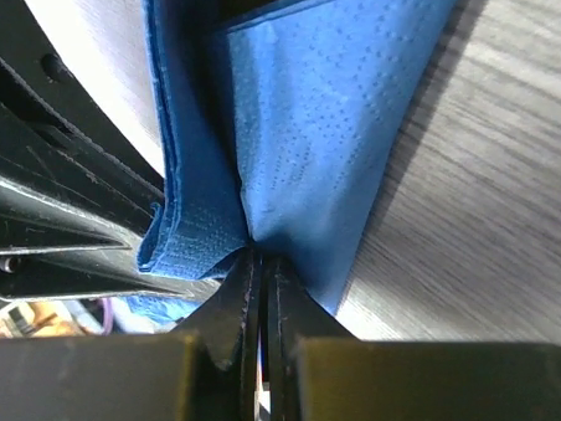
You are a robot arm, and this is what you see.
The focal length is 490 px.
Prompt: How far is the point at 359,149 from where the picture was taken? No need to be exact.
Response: 4 inches

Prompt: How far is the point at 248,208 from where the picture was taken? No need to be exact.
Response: 5 inches

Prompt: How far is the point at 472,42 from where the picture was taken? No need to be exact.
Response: 3 inches

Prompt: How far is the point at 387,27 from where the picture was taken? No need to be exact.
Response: 3 inches

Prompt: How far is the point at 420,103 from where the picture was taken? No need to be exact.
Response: 3 inches

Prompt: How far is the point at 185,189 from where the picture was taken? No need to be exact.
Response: 4 inches

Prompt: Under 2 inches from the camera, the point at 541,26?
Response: Nope

